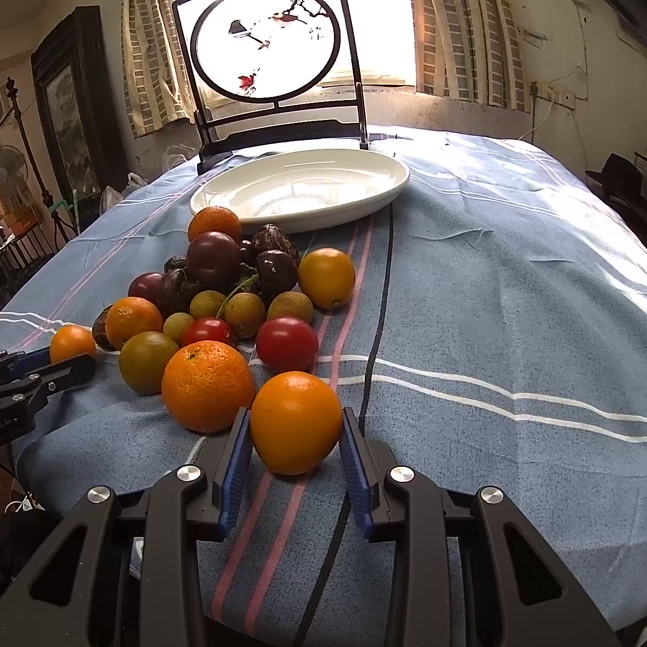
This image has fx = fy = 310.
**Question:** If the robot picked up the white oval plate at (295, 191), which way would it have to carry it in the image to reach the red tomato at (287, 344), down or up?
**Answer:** down

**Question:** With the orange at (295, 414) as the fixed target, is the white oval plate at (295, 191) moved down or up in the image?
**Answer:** down

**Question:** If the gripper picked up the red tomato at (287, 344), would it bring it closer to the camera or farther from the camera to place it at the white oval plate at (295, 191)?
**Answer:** farther

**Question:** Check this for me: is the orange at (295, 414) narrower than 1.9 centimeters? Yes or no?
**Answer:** No

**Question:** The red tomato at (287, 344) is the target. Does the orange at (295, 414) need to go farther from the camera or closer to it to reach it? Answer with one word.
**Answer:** farther

